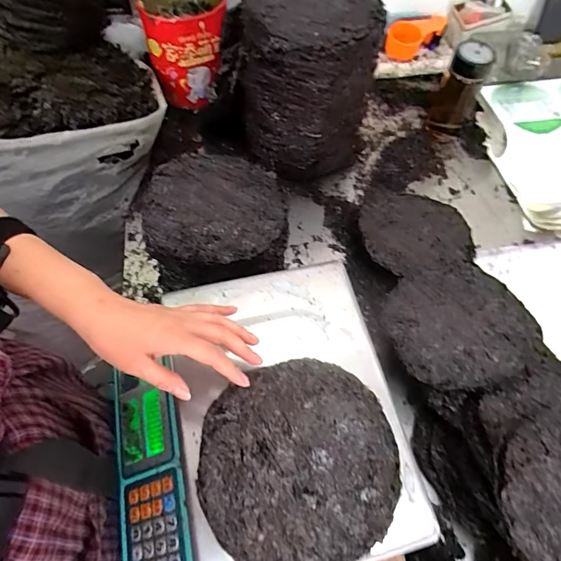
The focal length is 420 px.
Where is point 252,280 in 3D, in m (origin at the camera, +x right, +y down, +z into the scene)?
(-0.034, 0.000, 0.524)

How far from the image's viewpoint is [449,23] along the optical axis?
100.3cm

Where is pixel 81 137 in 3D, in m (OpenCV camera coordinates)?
(-0.315, -0.228, 0.688)

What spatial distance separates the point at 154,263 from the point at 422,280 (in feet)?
1.46

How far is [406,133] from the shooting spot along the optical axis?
91.9 centimetres

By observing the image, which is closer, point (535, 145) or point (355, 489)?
point (355, 489)

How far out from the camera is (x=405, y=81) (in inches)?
39.11

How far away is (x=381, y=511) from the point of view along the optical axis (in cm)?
38.5

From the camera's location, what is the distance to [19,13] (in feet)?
2.44

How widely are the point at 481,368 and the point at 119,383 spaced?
18.39 inches

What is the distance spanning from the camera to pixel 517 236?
783 millimetres

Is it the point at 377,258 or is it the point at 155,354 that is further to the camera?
the point at 377,258

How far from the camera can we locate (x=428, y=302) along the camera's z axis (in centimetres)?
60.7

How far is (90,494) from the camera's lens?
38.6 cm

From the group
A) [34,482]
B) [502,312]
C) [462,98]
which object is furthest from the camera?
[462,98]

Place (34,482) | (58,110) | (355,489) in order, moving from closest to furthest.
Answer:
(34,482) → (355,489) → (58,110)

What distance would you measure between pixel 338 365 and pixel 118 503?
29.4 centimetres

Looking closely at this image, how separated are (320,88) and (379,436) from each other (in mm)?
500

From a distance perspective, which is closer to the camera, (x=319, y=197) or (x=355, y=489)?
(x=355, y=489)

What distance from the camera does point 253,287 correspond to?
516mm

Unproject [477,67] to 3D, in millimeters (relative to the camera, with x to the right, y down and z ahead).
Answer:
(378, -407, 791)

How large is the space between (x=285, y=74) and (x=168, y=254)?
0.32 metres

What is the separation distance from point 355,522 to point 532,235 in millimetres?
662
